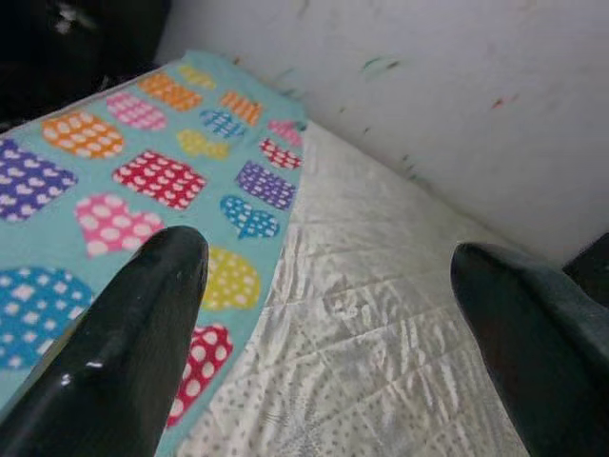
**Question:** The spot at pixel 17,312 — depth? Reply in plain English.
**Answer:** Roughly 416mm.

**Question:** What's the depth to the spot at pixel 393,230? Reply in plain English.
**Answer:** Roughly 1069mm from the viewpoint.

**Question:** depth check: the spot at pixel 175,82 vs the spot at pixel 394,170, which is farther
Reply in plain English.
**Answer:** Farther: the spot at pixel 394,170

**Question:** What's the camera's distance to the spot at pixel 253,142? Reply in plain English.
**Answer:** Roughly 1002mm.

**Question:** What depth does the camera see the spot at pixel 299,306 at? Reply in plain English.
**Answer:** It's about 652mm away.

